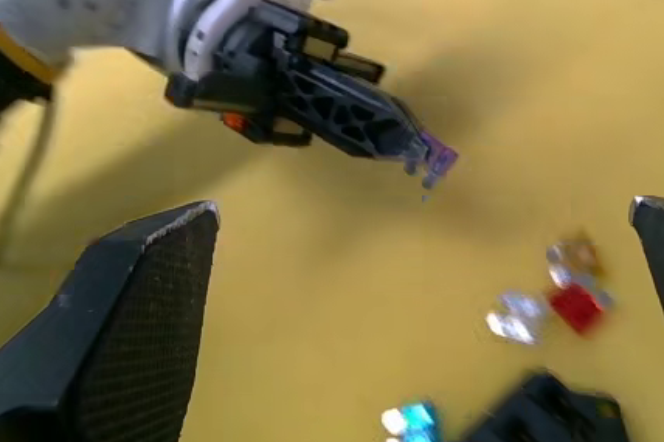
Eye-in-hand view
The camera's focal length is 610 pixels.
- Planning a pinch grasp: is the pale grey fuse located at (515,318) narrower than the 2 inches finger gap? Return a boolean.
- True
- How far does the red fuse located at (574,306) lie from the point of view of this shot?
- 9.2 inches
- What's the 3D distance the teal-blue fuse located at (407,427) to the tan-yellow fuse located at (577,256)?
- 3.8 inches
- How far is it from the red fuse located at (574,306) over to the pale grey fuse located at (515,318)?
- 0.9 inches
